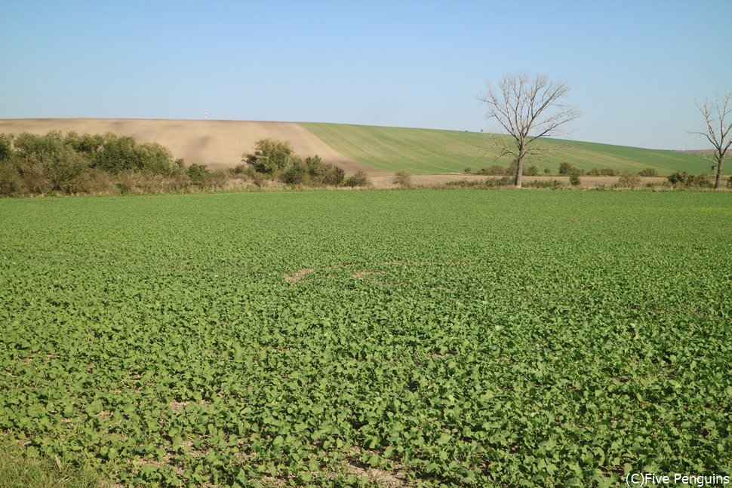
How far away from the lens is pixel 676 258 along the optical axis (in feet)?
67.4

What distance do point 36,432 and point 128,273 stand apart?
36.5 feet

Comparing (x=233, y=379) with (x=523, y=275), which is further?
(x=523, y=275)

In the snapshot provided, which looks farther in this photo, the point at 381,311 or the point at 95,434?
the point at 381,311

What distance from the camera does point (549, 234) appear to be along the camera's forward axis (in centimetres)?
2758

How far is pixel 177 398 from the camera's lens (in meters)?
8.27

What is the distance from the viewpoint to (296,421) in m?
7.33

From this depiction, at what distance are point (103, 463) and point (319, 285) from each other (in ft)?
32.1

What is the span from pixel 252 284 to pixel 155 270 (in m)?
4.46

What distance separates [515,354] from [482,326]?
1.72 metres

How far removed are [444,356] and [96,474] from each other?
20.0ft

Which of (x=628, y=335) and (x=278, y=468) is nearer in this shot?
(x=278, y=468)

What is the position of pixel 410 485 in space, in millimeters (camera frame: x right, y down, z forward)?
(509, 2737, 6035)

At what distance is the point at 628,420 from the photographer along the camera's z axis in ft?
23.9

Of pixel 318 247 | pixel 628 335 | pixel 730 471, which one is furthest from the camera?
pixel 318 247

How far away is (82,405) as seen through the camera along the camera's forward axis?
25.9 ft

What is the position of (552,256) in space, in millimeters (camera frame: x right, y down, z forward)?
(7321, 475, 20953)

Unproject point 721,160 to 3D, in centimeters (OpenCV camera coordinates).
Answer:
(4277, -1007, 6400)

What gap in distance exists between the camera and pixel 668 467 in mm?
6125

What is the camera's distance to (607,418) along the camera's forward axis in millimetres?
7301

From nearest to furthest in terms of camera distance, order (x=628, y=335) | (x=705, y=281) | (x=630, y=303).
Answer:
(x=628, y=335)
(x=630, y=303)
(x=705, y=281)

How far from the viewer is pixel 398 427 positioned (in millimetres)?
7020

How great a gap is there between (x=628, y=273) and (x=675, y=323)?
19.2ft
